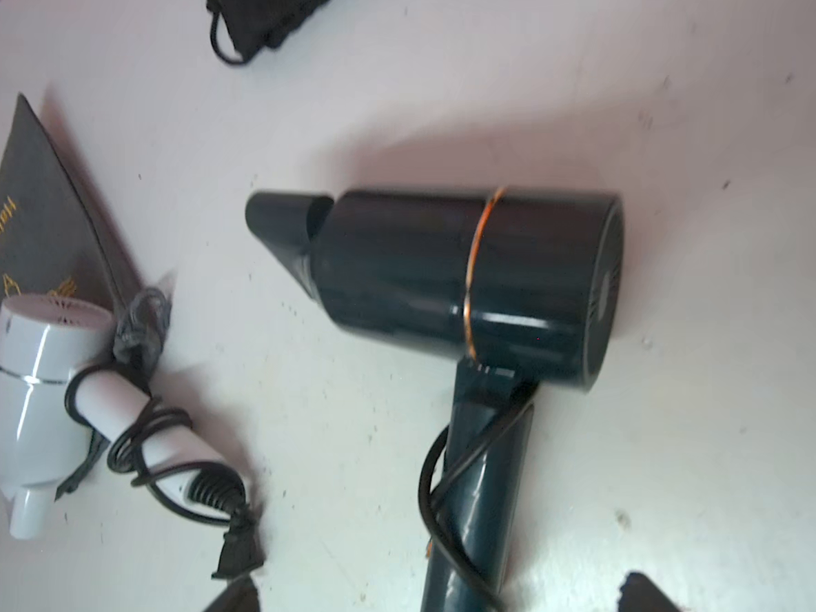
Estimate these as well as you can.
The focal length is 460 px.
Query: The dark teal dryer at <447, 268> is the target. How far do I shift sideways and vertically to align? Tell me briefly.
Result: Move 0.0 centimetres right and 3.4 centimetres up to align with the dark teal dryer at <447, 268>.
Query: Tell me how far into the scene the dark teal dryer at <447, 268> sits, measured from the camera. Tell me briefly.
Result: Its depth is about 16.5 centimetres.
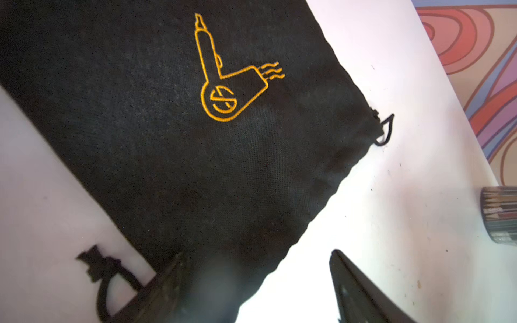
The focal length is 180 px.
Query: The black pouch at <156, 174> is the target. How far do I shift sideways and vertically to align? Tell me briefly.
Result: Move 5.2 centimetres left and 4.0 centimetres up to align with the black pouch at <156, 174>.
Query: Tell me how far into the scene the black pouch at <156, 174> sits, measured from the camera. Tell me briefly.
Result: Its depth is about 9.1 centimetres.
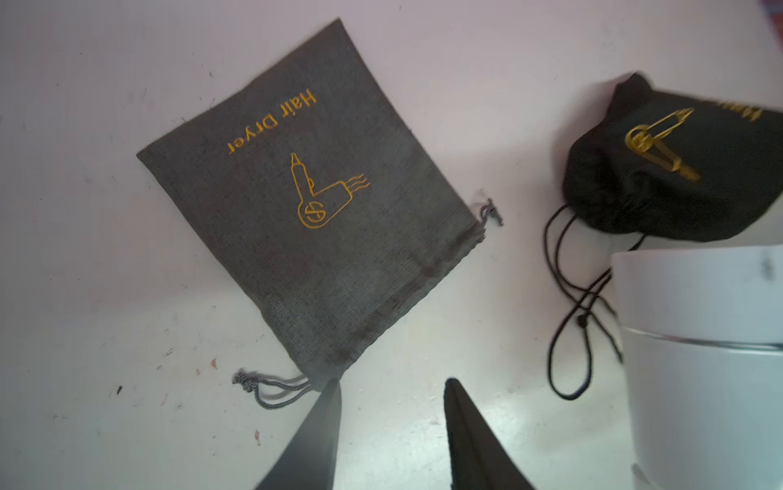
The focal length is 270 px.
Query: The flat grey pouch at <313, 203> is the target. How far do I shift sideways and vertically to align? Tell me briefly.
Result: Move 7.2 centimetres left and 0.4 centimetres up to align with the flat grey pouch at <313, 203>.
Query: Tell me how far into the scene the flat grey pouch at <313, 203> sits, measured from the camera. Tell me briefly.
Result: Its depth is about 24.8 centimetres.
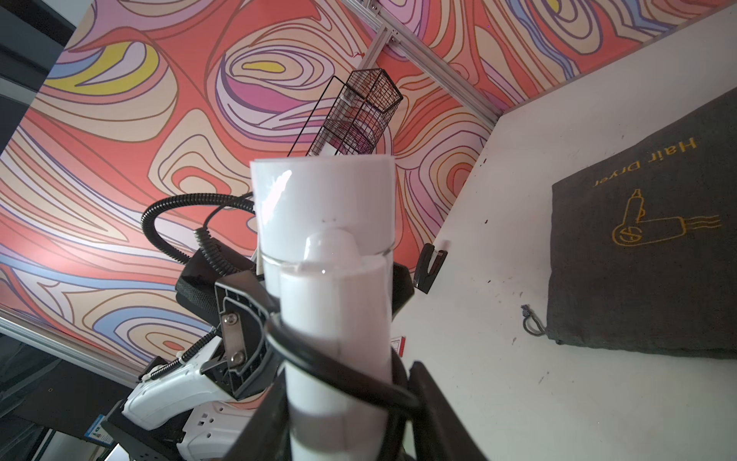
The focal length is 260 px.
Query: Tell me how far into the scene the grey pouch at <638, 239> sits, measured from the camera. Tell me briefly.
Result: Its depth is about 28.0 centimetres.
